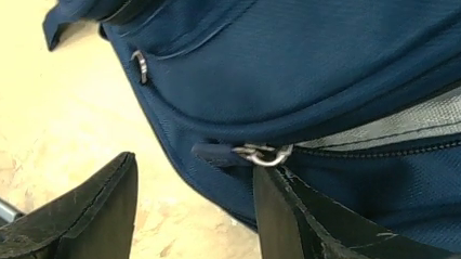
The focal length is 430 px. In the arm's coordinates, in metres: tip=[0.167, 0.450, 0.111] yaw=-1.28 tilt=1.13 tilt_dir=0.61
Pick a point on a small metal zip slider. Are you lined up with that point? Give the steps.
Small metal zip slider: at (262, 155)
Where the gripper would land, going straight down: (201, 162)
Gap right in the image ≈ 0.026 m
Gap up in the image ≈ 0.002 m
Image right, in the arm's axes = (cos(yaw), sin(yaw)) = (cos(-1.28), sin(-1.28)) = (0.287, -0.958)
Image up, in the arm's axes = (-sin(yaw), cos(yaw)) = (0.958, 0.287)
Move = gap right × image right + gap up × image up = 0.026 × (0.287, -0.958) + 0.002 × (0.958, 0.287) = (0.009, -0.024) m
New position = tip + move = (0.167, 0.450) + (0.009, -0.024) = (0.176, 0.426) m
Distance to move = √(0.009² + (-0.024)²) = 0.026 m
Lined up (within 0.02 m)? 0.026 ≥ 0.02, so no
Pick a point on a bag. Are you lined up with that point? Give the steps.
Bag: at (390, 88)
Where the gripper would land, going straight down: (201, 162)
Gap right in the image ≈ 0.066 m
Gap up in the image ≈ 0.018 m
Image right, in the arm's axes = (cos(yaw), sin(yaw)) = (cos(-1.28), sin(-1.28)) = (0.287, -0.958)
Image up, in the arm's axes = (-sin(yaw), cos(yaw)) = (0.958, 0.287)
Move = gap right × image right + gap up × image up = 0.066 × (0.287, -0.958) + 0.018 × (0.958, 0.287) = (0.036, -0.058) m
New position = tip + move = (0.167, 0.450) + (0.036, -0.058) = (0.203, 0.392) m
Distance to move = √(0.036² + (-0.058)²) = 0.068 m
Lined up (within 0.02 m)? 0.068 ≥ 0.02, so no
